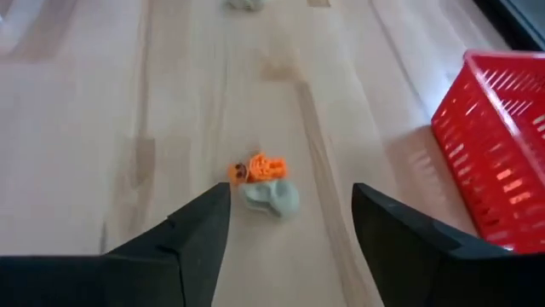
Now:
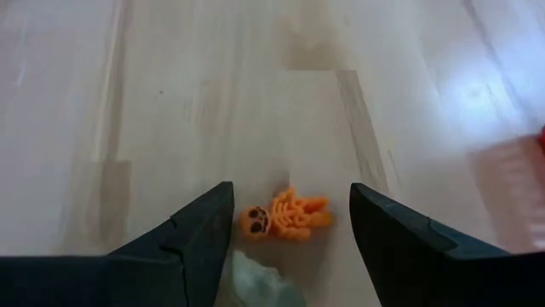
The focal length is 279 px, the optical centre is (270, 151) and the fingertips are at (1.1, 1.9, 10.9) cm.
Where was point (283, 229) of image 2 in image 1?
[256, 176]
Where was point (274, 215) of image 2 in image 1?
[250, 168]
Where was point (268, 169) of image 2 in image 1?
[247, 143]
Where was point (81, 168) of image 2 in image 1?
[121, 142]
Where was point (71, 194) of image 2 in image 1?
[117, 158]
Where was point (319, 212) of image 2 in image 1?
[279, 168]
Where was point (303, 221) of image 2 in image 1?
[268, 172]
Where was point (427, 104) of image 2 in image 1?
[357, 104]
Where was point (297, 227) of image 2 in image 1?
[265, 175]
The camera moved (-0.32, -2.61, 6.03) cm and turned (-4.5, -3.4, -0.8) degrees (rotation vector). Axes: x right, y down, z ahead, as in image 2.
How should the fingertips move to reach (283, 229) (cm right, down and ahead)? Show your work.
In image 1: (256, 176)
Lens distortion: small
With the camera's turn undone = (256, 176) rotated by (4.5, 3.4, 0.8) degrees = (272, 154)
Parallax in y = 154 - 229 = -75 px
Pixels from centre = 154 - 151 = 3 px
Depth = (focal length × move down - pixels from centre × move ahead) / parallax = (279 × (-2.61) - 3 × 6.03) / (-75) = (-728.19 - 18.09) / (-75) = -746.28 / (-75) = 10.0 cm
Right of the camera = (x - centre x) × depth / focal length = (283 - 270) × 10.0 / 279 = 0.5 cm
Down from the camera = (y - centre y) × depth / focal length = (229 - 151) × 10.0 / 279 = 2.8 cm
From the fingertips = (right, down, depth) - fingertips = (0.5, 2.8, 10.0) - (1.1, 1.9, 10.9) = (-0.6, 0.9, -0.9) cm
Between the fingers? yes
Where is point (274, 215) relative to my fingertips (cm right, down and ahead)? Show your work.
In image 1: (250, 168)
Lens distortion: small
With the camera's turn undone = (250, 168) rotated by (4.5, 3.4, 0.8) degrees = (267, 146)
Parallax in y = 146 - 215 = -69 px
Pixels from centre = 146 - 151 = -5 px
Depth = (focal length × move down - pixels from centre × move ahead) / parallax = (279 × (-2.61) - (-5) × 6.03) / (-69) = (-728.19 - (-30.15)) / (-69) = -698.04 / (-69) = 10.1 cm
Right of the camera = (x - centre x) × depth / focal length = (274 - 270) × 10.1 / 279 = 0.1 cm
Down from the camera = (y - centre y) × depth / focal length = (215 - 151) × 10.1 / 279 = 2.3 cm
From the fingertips = (right, down, depth) - fingertips = (0.1, 2.3, 10.1) - (1.1, 1.9, 10.9) = (-1.0, 0.4, -0.8) cm
Between the fingers? yes
